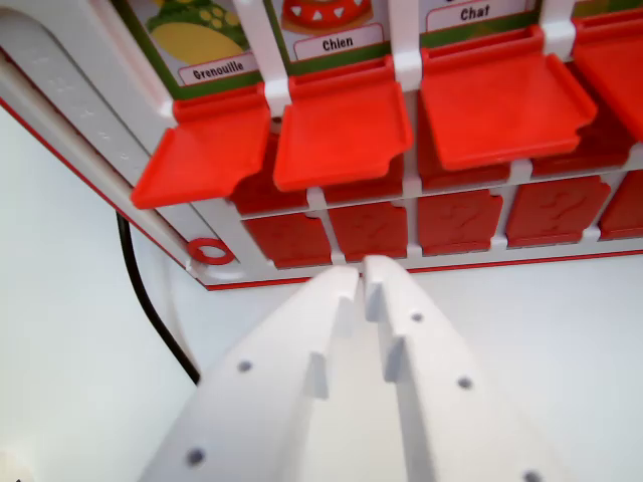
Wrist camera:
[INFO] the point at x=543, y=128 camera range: 0.062 m.
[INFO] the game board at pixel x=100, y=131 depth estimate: 0.097 m.
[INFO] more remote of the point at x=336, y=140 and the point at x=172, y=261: The point at x=172, y=261.
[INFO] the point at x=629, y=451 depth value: 0.141 m.
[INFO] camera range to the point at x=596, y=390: 0.144 m.
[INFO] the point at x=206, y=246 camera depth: 0.144 m.
